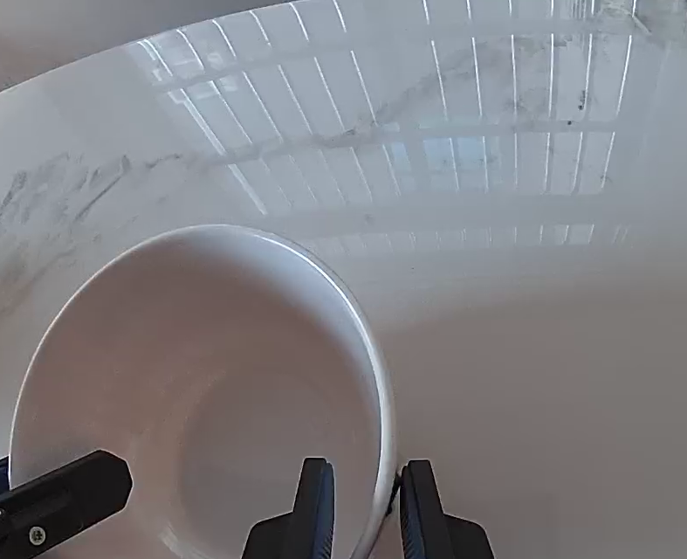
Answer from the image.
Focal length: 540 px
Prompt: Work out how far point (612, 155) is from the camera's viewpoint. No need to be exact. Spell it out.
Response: Nineteen centimetres

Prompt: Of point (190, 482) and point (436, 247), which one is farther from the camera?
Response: Point (436, 247)

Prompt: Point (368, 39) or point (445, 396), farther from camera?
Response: Point (368, 39)

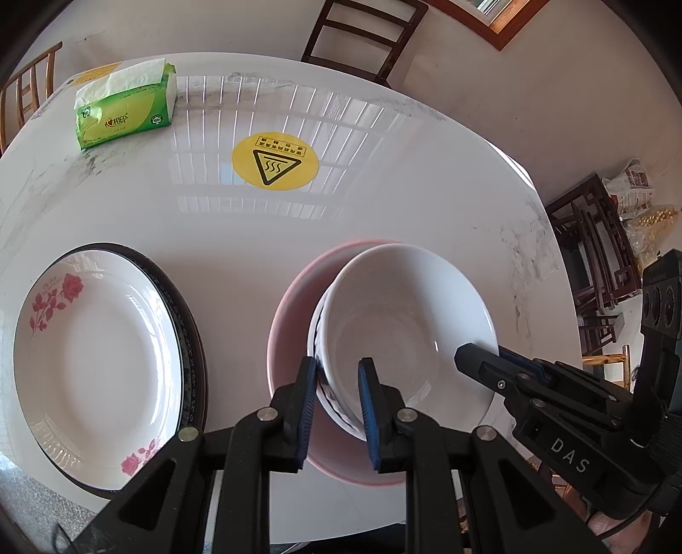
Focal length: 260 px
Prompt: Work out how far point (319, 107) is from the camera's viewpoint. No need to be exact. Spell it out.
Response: Thirty-two centimetres

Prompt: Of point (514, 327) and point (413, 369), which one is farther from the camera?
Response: Point (514, 327)

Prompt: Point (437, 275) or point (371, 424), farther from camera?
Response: Point (437, 275)

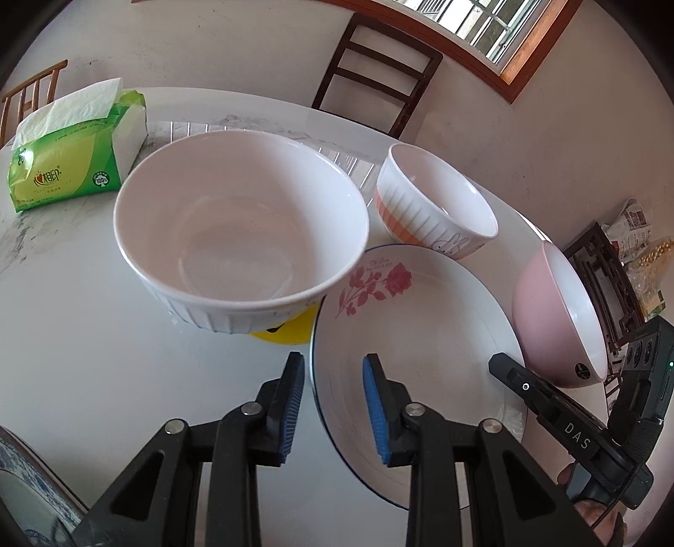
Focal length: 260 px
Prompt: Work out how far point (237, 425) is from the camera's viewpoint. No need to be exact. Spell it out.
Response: Seven centimetres

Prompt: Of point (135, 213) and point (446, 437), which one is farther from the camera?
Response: Point (135, 213)

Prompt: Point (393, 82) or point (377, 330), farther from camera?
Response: Point (393, 82)

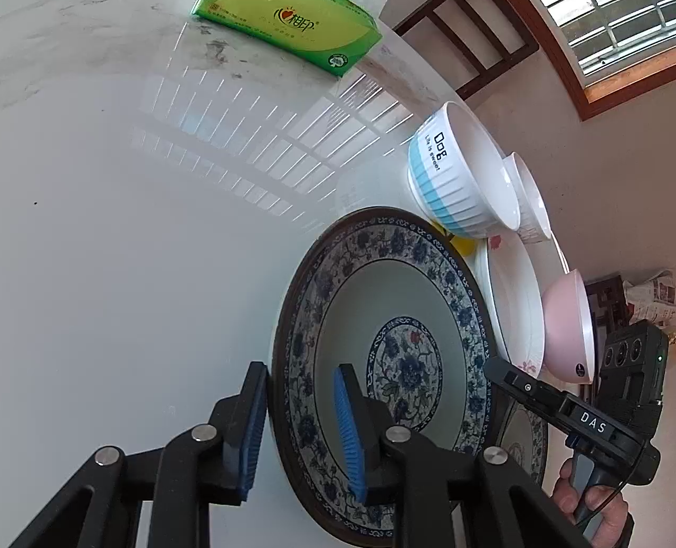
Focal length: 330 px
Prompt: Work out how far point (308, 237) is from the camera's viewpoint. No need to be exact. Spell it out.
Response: Seventeen centimetres

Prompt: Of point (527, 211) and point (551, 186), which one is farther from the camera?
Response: Point (551, 186)

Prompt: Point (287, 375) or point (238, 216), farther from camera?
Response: Point (238, 216)

